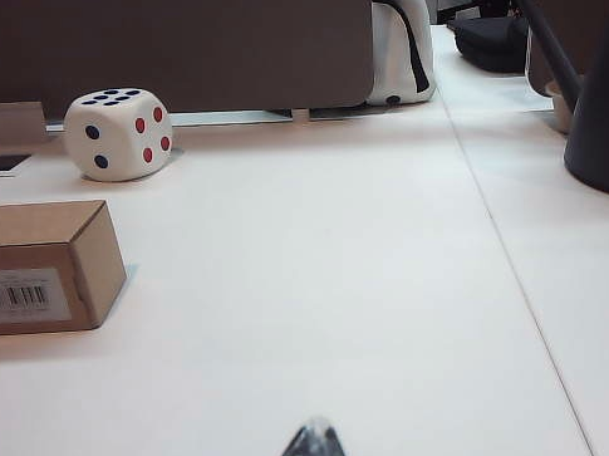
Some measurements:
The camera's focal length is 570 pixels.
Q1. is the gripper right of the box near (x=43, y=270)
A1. yes

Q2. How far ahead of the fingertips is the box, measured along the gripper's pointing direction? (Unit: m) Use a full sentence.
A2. To be level with the box, the gripper must still advance 0.224 meters.

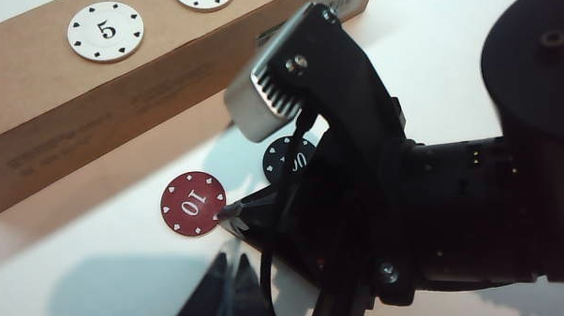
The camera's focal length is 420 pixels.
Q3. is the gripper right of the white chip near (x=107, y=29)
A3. yes

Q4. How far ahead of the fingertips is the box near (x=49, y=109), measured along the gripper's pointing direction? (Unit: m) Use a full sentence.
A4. To be level with the box, the gripper must still advance 0.112 meters.

